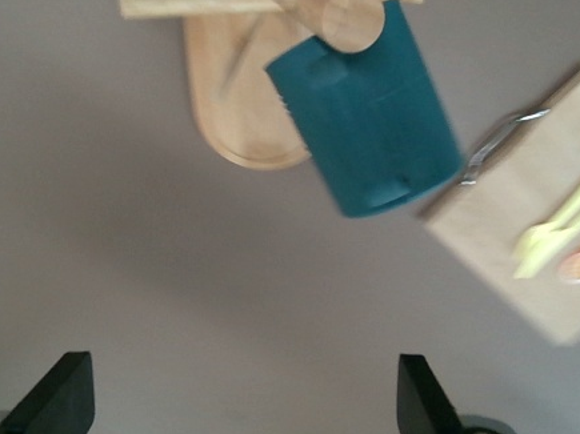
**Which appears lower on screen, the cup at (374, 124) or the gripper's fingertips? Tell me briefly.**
The gripper's fingertips are lower in the picture.

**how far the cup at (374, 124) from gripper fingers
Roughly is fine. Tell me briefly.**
The separation between the fingertips and the cup at (374, 124) measures 5 inches.

